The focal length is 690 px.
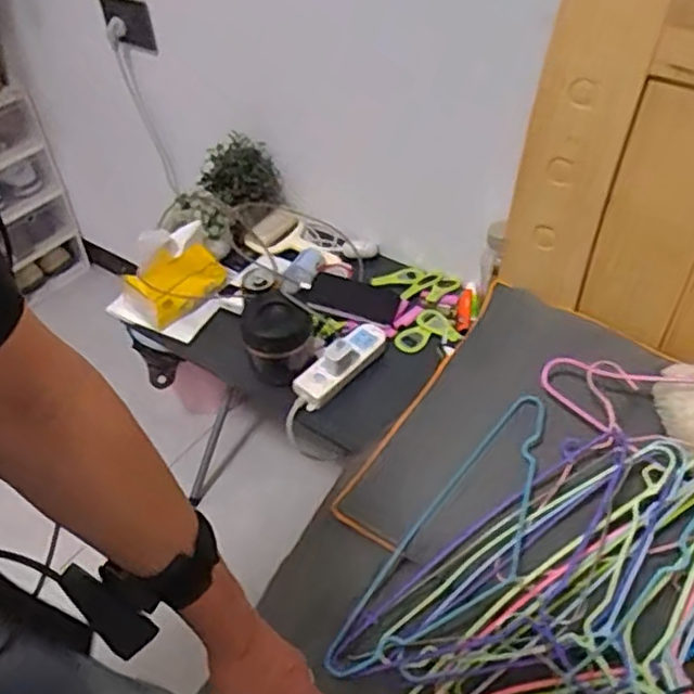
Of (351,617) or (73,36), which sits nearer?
(351,617)

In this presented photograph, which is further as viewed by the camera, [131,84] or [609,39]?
[131,84]

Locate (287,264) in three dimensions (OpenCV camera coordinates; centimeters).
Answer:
(-10.5, -14.7, 122.5)

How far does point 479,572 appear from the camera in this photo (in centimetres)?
77.3

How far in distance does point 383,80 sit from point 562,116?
1.362 feet

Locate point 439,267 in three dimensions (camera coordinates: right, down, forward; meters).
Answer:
(0.161, -0.138, 1.194)

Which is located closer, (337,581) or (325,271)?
(337,581)

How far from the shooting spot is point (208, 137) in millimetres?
1439

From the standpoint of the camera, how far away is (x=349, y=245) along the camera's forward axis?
1286 millimetres

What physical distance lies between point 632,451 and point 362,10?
0.809m

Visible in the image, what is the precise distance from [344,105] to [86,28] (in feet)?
2.091

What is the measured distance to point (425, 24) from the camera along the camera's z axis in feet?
3.421

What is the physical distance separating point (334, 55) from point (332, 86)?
0.055 m

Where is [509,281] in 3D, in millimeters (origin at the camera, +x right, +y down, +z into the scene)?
(238, -97, 1014)

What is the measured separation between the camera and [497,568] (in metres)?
0.766

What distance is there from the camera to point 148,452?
41.6 cm

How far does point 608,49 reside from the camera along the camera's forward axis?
76.2 centimetres

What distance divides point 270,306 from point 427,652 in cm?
52.7

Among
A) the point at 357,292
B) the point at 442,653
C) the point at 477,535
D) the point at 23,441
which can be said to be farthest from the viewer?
the point at 357,292

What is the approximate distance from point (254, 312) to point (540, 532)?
1.697 ft

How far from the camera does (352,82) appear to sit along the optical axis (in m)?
1.206

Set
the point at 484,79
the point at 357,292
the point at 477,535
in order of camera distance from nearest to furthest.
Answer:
the point at 477,535 → the point at 484,79 → the point at 357,292

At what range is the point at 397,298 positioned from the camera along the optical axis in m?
1.151
